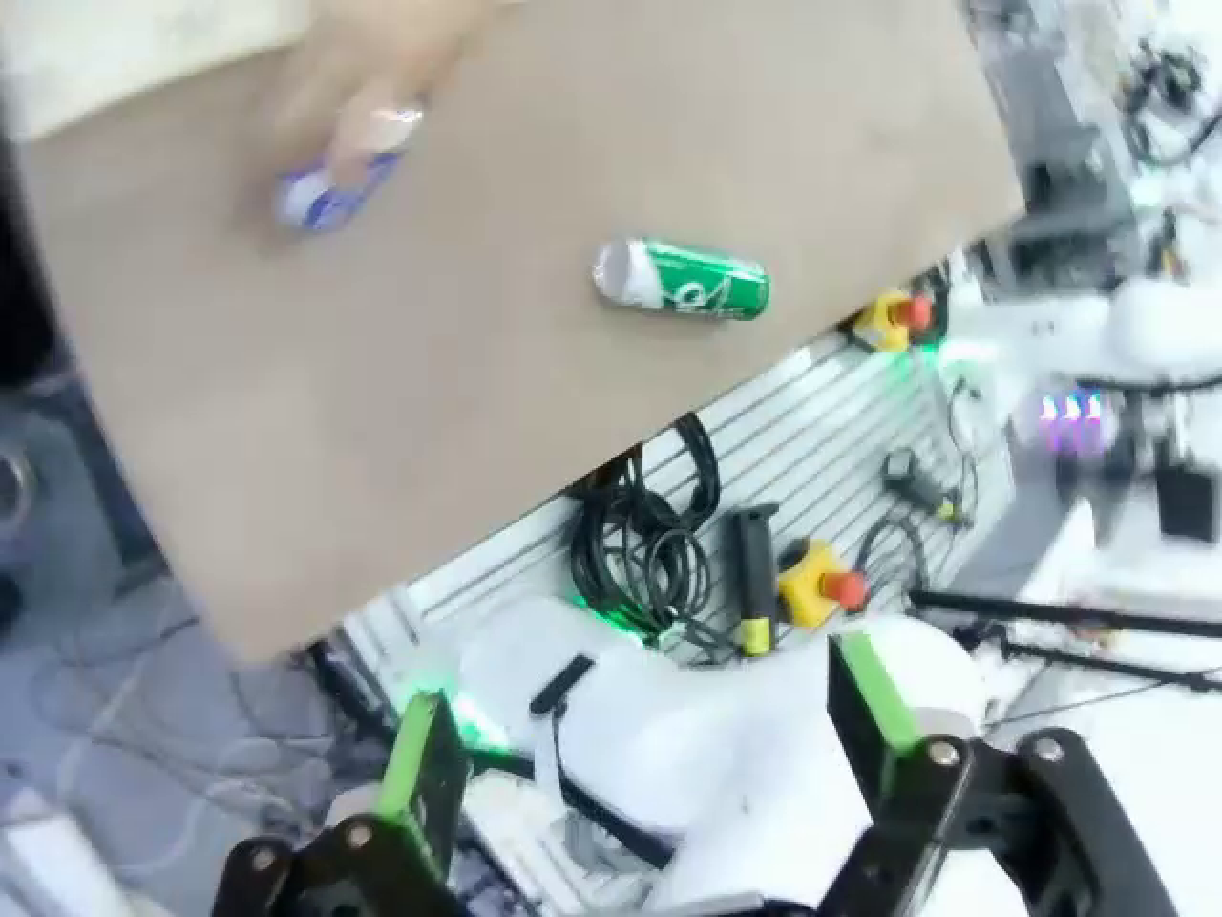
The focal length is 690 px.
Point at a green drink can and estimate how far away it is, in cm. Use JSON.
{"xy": [638, 272], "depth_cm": 45.3}
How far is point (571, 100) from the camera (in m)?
0.470
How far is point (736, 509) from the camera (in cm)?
75.9
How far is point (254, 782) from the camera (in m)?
1.095
